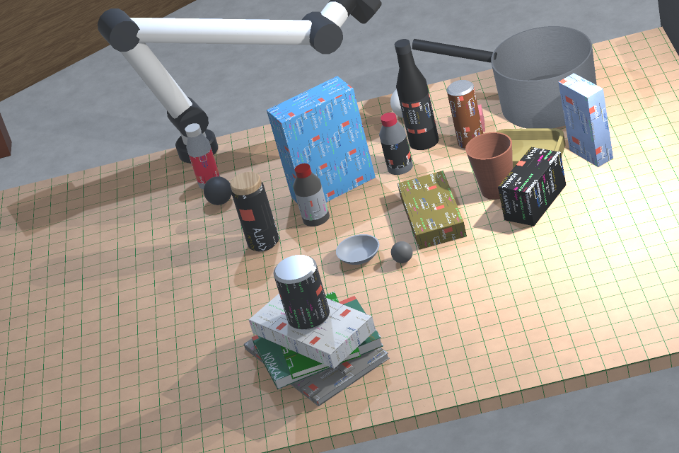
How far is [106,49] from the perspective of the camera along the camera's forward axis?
577.6 cm

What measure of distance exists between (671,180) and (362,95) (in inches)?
84.11

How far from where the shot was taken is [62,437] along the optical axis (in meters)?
2.941

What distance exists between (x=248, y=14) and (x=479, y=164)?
8.912 ft

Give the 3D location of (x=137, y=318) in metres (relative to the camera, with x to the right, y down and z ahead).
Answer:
(-0.372, 0.170, 3.164)

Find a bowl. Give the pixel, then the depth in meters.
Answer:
(358, 249), 3.181 meters

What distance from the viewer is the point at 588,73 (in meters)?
3.340

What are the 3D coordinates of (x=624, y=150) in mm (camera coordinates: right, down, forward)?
(540, -144, 3256)

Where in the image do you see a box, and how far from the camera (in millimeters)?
[585,119], 3182 millimeters

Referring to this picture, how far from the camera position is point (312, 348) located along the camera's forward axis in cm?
287.1

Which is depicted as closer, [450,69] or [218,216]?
[218,216]

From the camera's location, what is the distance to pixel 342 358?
9.415 ft

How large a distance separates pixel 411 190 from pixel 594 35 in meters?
2.099

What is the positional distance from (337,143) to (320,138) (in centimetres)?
4.1

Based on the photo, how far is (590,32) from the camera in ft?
17.045

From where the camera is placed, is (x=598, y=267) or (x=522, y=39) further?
(x=522, y=39)

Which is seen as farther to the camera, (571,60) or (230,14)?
(230,14)

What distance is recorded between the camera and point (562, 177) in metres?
3.188

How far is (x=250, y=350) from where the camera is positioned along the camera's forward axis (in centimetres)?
300.4
